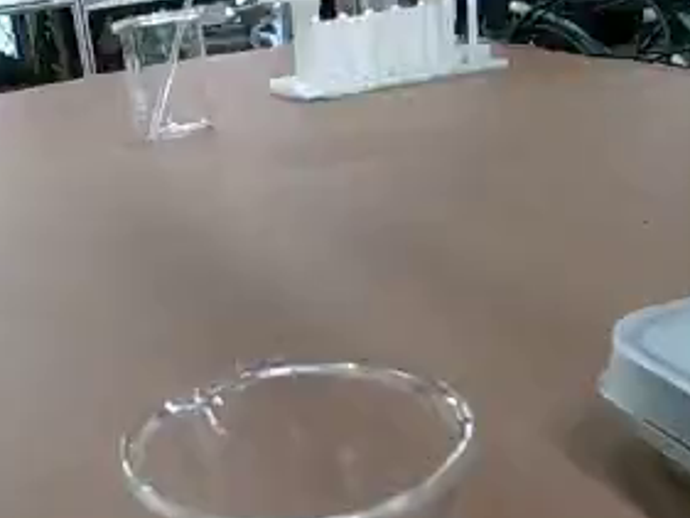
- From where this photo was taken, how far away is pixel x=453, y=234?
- The depth is 48.2 centimetres.
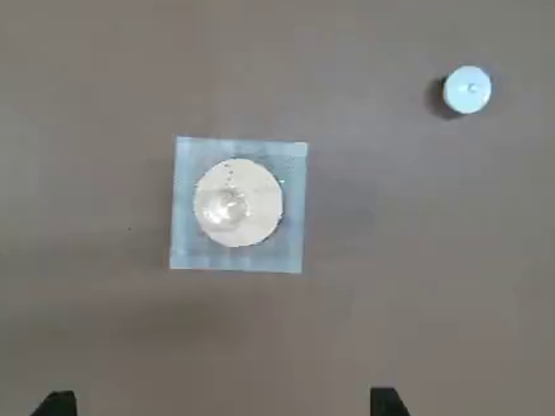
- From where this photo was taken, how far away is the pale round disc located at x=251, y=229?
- The depth is 46.5 centimetres.
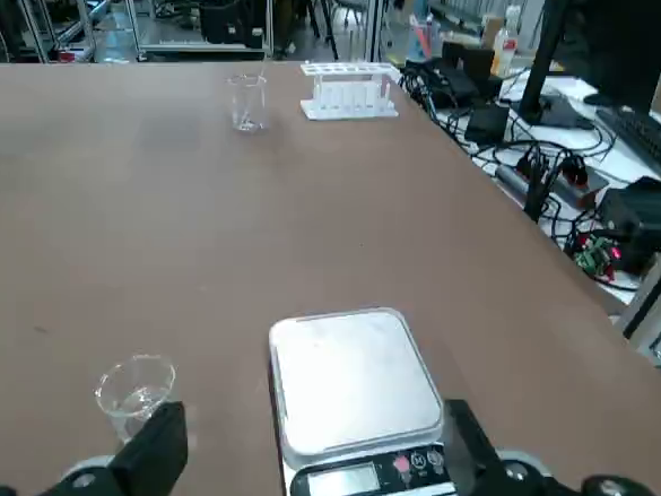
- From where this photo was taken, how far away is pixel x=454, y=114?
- The depth is 104.8 centimetres.
